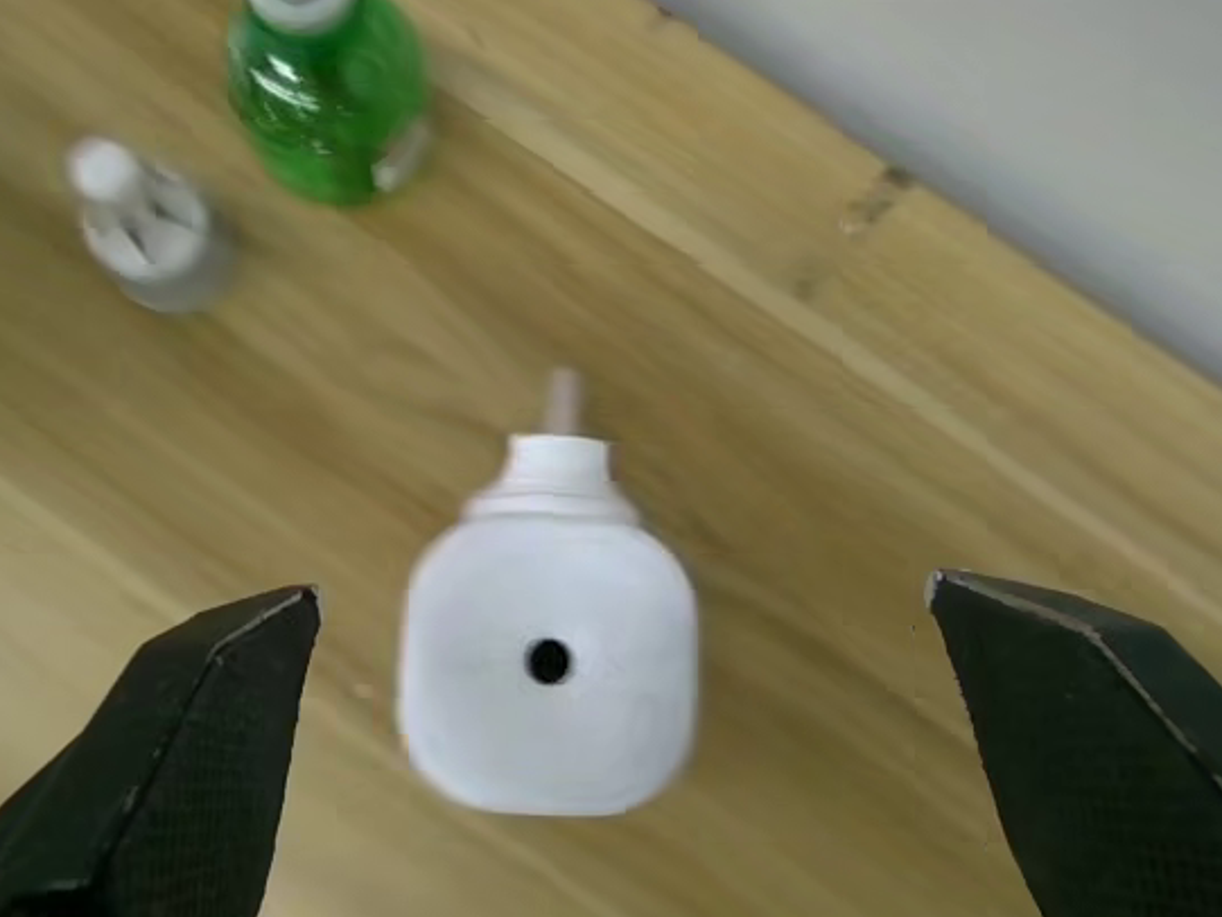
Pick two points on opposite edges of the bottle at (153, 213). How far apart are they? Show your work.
Physical span ≈ 2.5 cm
Edge pixels: (100, 260), (189, 183)
Apparent span = √((189 − 100)² + (260 − 183)²) = 118 px
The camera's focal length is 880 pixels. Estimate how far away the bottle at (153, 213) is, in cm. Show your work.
Depth = focal length × physical span ÷ apparent span = 880 × 2.5 ÷ 118 = 18.6 cm
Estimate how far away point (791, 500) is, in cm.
21.8
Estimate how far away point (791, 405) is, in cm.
22.3
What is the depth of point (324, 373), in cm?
21.0
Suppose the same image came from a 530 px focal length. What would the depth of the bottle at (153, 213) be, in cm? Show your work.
Depth = focal length × physical span ÷ apparent span = 530 × 2.5 ÷ 118 = 11.2 cm
